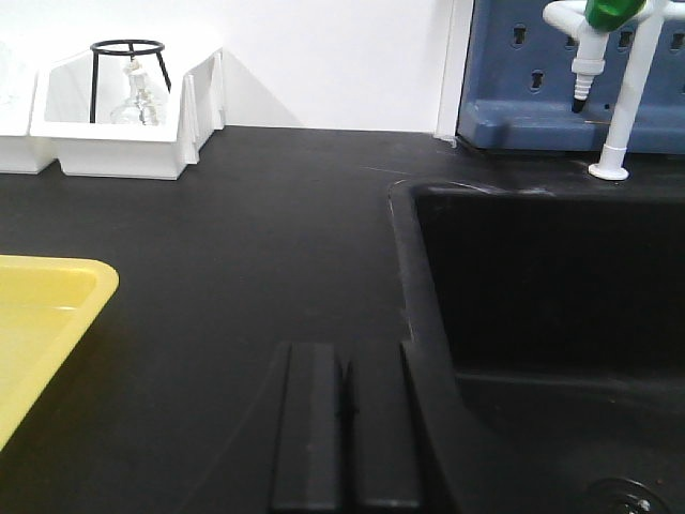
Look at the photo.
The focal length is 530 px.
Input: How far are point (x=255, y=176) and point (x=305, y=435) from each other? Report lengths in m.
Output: 0.558 meters
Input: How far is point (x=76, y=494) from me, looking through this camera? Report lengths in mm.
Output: 264 millimeters
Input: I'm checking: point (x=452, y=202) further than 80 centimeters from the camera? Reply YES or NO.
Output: NO
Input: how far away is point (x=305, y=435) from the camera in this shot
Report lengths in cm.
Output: 8.4 centimeters
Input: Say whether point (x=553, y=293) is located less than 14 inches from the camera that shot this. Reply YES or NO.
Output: NO
